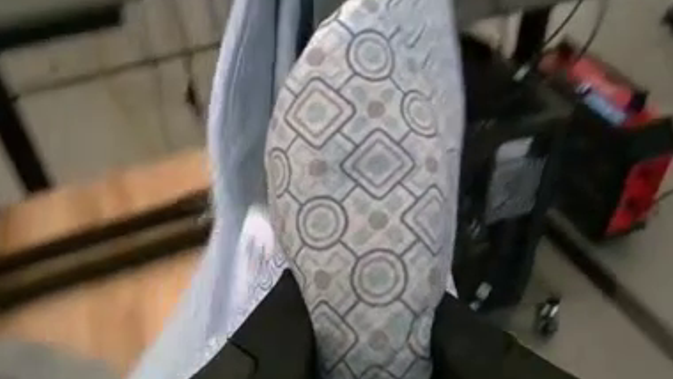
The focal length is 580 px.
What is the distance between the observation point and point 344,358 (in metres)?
0.081

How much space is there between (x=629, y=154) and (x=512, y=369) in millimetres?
1594

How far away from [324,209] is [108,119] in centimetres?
237.8

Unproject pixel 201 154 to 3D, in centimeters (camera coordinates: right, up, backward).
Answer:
(-19.0, 4.8, -79.3)

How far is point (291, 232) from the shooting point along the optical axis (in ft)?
0.279

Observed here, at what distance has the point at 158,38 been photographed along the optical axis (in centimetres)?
276.0

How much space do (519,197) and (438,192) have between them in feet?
3.720

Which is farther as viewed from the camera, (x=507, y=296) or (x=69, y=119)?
(x=69, y=119)

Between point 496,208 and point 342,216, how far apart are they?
3.687ft

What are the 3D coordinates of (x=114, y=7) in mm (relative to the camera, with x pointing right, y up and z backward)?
(-308, 251, -776)

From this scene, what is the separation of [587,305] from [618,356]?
0.155m

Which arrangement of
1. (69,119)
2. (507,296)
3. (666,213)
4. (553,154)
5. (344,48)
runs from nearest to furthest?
(344,48)
(553,154)
(507,296)
(666,213)
(69,119)

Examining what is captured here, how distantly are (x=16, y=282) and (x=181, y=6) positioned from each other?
2557mm

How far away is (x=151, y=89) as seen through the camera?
2.410m

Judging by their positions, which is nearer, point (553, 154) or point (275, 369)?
point (275, 369)

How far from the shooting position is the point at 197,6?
289.3 cm

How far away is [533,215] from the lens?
3.968 ft

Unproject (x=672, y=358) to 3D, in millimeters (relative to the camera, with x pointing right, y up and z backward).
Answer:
(810, -410, -1427)

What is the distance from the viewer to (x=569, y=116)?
106.9 centimetres

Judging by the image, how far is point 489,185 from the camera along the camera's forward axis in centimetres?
111.4

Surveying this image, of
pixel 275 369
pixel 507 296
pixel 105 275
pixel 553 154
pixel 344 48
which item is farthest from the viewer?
pixel 507 296

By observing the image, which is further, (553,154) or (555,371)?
(553,154)

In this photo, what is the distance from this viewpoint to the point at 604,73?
1.631 meters
